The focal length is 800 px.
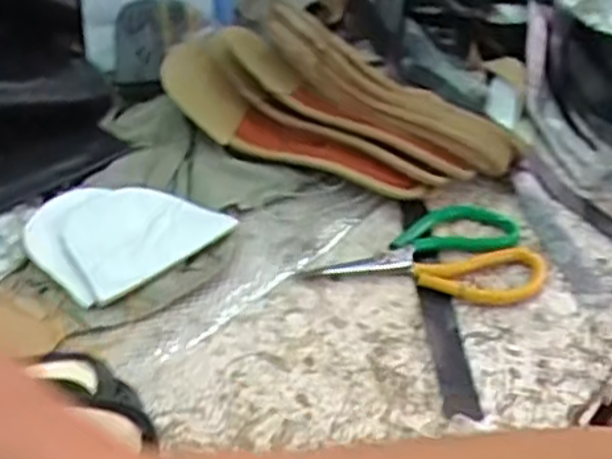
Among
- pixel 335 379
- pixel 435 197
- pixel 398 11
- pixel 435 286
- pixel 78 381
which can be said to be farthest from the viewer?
pixel 398 11

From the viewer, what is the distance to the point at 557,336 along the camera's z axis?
0.58 meters

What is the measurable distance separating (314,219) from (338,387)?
0.18m

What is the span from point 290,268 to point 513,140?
0.26m

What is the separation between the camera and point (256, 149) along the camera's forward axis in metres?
0.69

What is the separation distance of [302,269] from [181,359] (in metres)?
0.13

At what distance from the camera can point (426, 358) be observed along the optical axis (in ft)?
1.81

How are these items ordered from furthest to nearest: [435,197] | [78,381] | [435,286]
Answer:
1. [435,197]
2. [435,286]
3. [78,381]

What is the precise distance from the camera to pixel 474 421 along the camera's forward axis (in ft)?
1.68

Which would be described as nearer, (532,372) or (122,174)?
(532,372)

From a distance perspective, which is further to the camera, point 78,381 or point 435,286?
point 435,286

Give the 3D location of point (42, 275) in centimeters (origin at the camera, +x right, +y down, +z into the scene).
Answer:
(-19.1, 3.3, 57.3)

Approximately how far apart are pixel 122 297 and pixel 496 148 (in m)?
0.35

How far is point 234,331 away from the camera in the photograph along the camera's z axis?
1.838 ft

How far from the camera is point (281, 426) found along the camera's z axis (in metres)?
0.50

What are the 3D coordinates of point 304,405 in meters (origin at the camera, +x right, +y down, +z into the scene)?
(-0.001, 0.114, 0.517)

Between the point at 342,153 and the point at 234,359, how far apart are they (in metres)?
0.23

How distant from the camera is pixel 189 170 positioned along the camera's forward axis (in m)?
0.68

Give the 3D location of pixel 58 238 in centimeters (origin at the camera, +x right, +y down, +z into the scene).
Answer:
(-18.2, 0.6, 58.0)

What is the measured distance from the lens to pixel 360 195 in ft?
2.23

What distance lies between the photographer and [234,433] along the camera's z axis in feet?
1.63

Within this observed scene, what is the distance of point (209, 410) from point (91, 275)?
0.465 ft
